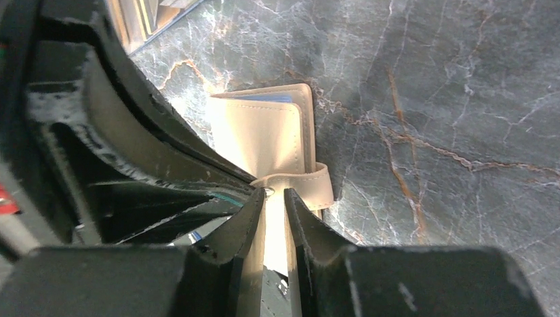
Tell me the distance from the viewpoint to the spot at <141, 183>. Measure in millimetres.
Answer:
112
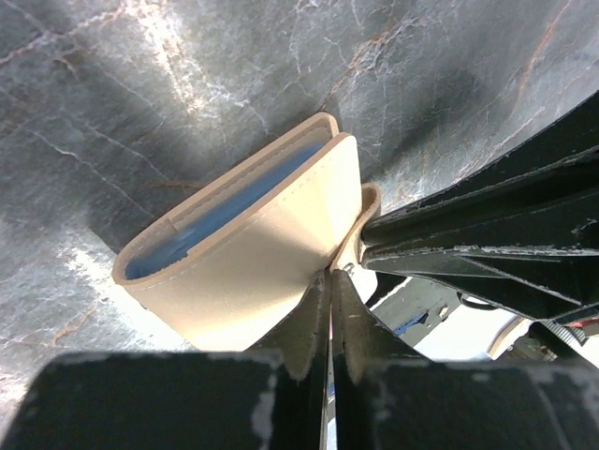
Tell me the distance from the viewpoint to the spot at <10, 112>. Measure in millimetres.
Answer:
82
